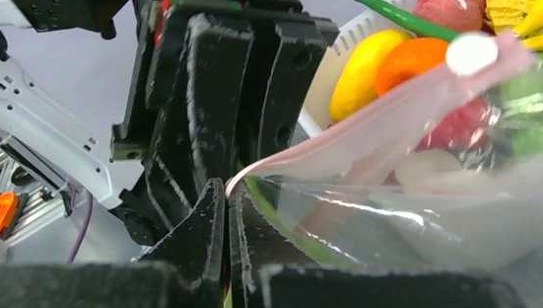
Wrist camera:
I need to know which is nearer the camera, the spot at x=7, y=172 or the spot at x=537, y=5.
the spot at x=537, y=5

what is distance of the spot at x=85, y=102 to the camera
about 29.3 in

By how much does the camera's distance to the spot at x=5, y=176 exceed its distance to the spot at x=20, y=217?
about 7.4 in

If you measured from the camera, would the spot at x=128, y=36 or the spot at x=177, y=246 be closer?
the spot at x=177, y=246

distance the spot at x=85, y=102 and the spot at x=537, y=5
about 26.6 in

